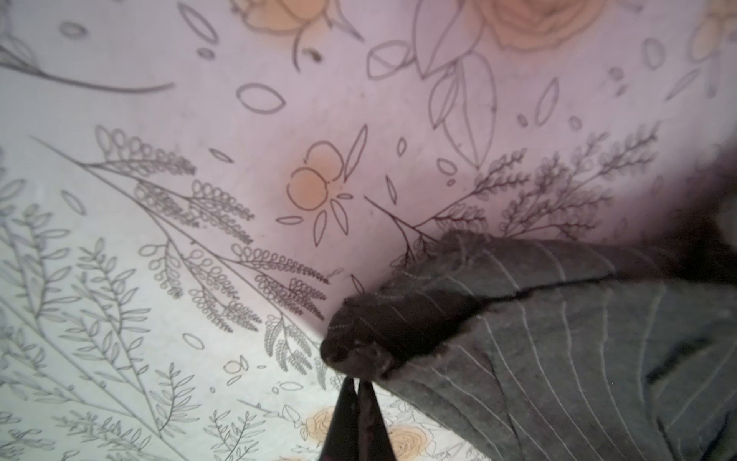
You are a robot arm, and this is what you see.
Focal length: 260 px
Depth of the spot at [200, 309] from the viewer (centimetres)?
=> 7.9 cm
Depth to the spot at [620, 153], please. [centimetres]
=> 7.6 cm
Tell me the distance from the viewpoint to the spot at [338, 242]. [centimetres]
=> 7.6 cm
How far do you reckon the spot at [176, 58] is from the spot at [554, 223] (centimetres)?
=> 10.9 cm
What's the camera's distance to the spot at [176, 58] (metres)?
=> 0.051 m
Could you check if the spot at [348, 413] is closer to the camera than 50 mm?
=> No
